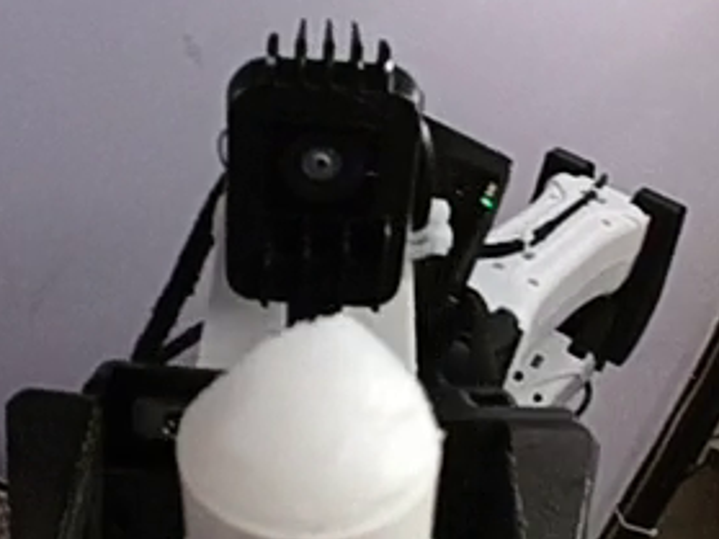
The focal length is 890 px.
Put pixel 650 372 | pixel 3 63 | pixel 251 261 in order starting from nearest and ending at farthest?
pixel 251 261
pixel 3 63
pixel 650 372

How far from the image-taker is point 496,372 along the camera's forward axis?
1.091ft

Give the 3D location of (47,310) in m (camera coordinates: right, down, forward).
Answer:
(-0.263, 0.039, 0.720)

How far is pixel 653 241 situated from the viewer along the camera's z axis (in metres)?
0.493

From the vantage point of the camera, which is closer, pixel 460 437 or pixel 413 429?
pixel 413 429

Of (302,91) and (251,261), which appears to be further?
(251,261)

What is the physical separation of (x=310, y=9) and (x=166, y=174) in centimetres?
17.4

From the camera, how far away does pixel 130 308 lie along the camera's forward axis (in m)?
0.719

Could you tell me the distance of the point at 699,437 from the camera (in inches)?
29.02

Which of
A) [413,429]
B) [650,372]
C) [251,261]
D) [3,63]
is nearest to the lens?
[413,429]

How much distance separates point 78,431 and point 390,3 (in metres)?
0.549

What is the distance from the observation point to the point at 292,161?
0.556 ft

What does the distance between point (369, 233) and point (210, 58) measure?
1.721ft

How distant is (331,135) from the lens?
0.548 feet

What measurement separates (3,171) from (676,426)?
61.3 centimetres

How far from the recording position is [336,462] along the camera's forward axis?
0.217ft

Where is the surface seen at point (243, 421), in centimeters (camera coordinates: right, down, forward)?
(-0.9, 1.2, 6.8)

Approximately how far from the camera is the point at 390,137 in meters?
0.168

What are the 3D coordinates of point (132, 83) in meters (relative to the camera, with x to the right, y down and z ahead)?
(-0.179, -0.145, 0.671)

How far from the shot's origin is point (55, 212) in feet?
2.291

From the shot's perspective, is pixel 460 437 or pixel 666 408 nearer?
pixel 460 437

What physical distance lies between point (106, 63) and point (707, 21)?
48.6cm
